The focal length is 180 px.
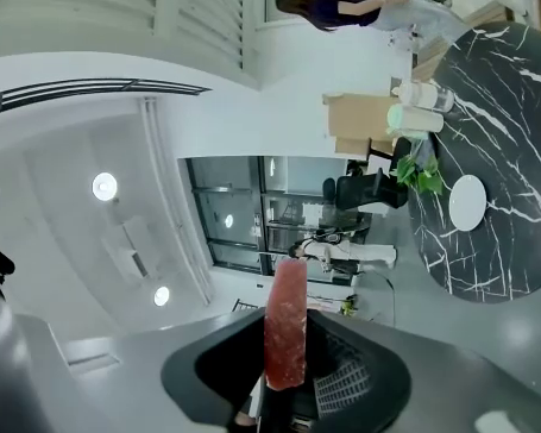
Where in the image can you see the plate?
[466,202]

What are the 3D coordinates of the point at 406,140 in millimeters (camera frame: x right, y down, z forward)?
(1222, -715, 1313)

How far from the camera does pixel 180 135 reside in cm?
364.8

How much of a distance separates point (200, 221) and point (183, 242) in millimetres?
738

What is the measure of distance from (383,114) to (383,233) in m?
2.019

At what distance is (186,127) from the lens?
352.8 cm

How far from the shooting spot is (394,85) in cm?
210.5

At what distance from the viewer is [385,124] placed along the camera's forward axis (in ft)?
7.726

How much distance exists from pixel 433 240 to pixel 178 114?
14.728ft

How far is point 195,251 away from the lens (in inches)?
206.06

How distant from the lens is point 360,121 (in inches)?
98.75

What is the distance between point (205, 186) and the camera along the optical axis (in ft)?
15.080

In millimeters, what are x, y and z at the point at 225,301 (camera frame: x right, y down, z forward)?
(-1650, 2984, 5995)

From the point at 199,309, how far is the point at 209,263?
183.2 centimetres

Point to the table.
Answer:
(524,135)

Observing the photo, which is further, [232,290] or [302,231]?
[232,290]

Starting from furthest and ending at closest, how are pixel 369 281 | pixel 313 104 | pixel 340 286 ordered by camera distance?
1. pixel 340 286
2. pixel 369 281
3. pixel 313 104

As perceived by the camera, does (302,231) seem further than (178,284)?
No

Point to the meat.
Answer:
(284,309)

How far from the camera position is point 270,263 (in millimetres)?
5240
